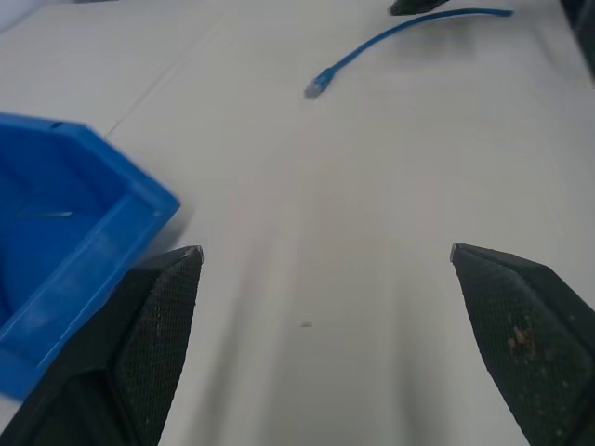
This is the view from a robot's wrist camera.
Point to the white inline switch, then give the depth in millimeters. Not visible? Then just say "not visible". not visible
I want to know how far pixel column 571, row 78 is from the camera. about 264 mm
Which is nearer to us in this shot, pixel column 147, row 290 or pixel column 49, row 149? pixel column 147, row 290
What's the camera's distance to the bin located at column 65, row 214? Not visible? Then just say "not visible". about 250 mm
